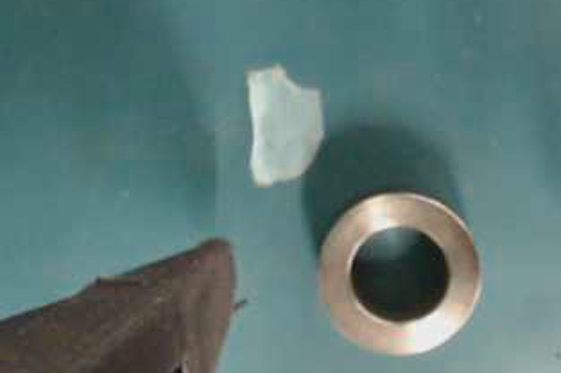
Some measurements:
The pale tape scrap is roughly 12 mm across.
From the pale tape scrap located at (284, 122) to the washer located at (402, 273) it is 31 mm.
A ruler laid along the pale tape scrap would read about 18 mm.
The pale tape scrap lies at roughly 181 mm from the camera.
